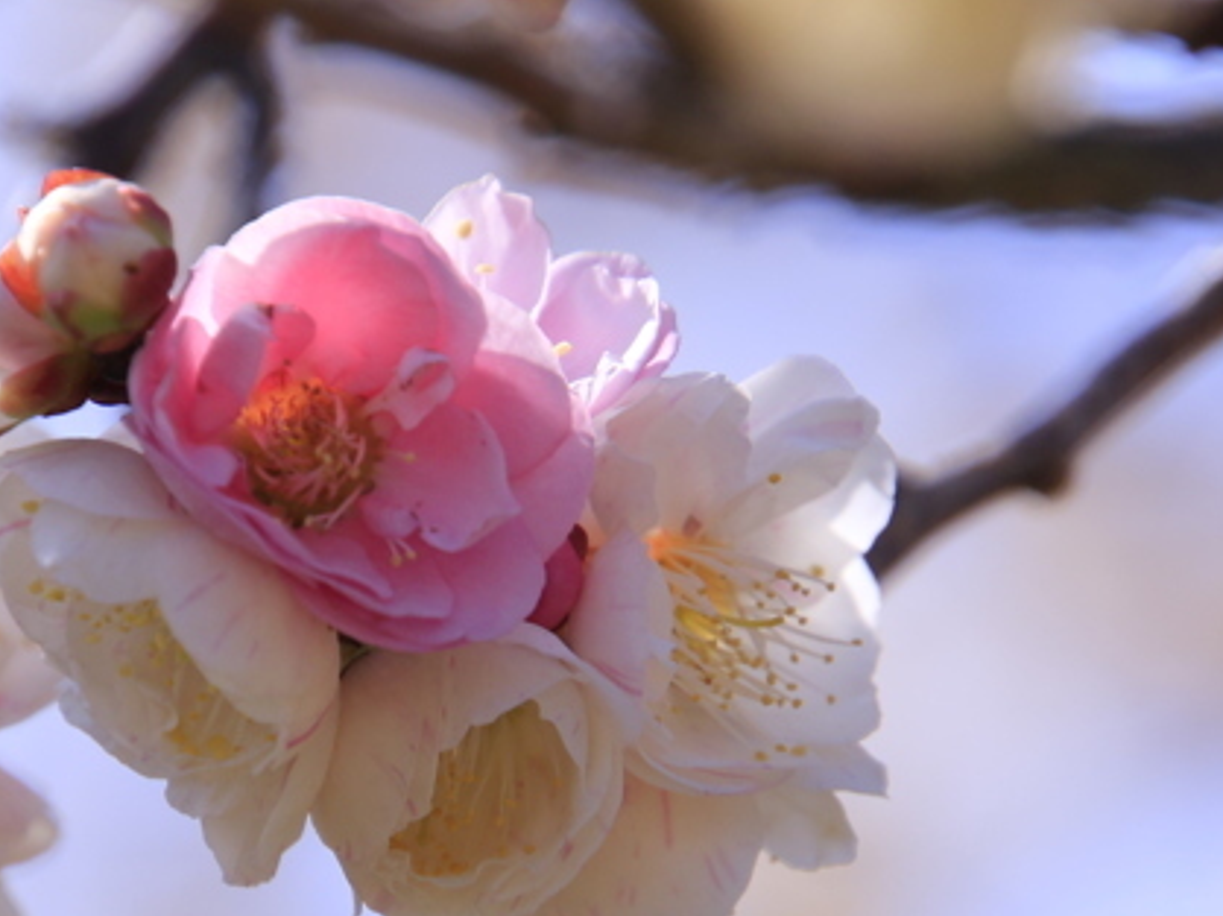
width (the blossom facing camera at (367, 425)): 2.2 cm
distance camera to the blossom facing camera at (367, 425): 13.8 cm
